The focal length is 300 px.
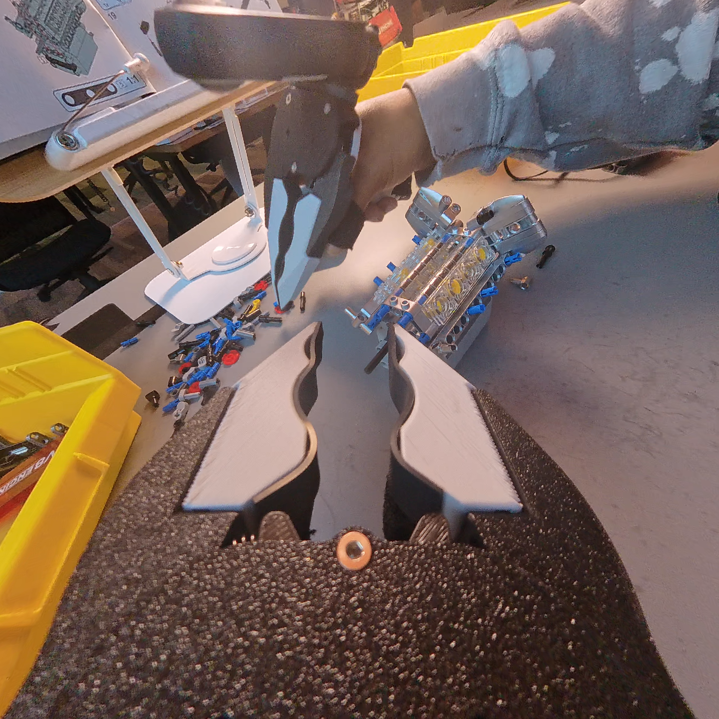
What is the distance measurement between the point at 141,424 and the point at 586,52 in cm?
42.9

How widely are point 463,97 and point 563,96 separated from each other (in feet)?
0.24

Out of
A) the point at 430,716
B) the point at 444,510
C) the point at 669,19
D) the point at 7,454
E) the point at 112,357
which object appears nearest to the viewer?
the point at 430,716

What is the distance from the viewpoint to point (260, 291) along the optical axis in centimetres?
33.0

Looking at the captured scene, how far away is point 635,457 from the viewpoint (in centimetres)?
15.5

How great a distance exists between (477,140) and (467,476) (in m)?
0.26

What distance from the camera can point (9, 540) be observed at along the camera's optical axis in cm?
15.3

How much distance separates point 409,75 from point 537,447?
0.46 meters

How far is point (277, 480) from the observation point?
0.07 metres

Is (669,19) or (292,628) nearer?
(292,628)

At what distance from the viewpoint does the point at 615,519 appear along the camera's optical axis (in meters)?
0.14

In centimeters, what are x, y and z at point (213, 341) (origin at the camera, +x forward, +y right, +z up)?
(29.1, -14.1, 1.7)

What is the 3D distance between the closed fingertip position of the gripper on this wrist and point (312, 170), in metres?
0.13

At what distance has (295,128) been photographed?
209 millimetres

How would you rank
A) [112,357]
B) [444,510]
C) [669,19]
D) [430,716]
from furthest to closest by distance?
[112,357]
[669,19]
[444,510]
[430,716]

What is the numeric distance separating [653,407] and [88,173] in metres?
0.42

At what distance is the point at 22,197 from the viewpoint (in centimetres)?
21.2

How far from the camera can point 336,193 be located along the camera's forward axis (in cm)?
20.1

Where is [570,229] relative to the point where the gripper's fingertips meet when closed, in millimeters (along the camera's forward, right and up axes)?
(124, 193, 105)

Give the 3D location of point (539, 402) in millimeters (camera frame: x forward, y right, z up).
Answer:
(185, 110, -26)

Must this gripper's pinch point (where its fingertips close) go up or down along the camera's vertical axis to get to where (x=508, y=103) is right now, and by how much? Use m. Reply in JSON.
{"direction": "up", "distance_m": 0.170}

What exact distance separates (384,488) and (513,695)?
141 mm

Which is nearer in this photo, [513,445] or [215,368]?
[513,445]

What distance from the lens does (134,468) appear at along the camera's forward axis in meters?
0.23

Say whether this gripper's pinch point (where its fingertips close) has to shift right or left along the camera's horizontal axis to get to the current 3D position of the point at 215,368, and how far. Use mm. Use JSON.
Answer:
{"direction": "left", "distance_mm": 128}

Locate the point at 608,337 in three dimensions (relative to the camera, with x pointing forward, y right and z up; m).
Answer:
(0.201, 0.166, 0.015)

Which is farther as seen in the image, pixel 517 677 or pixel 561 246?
pixel 561 246
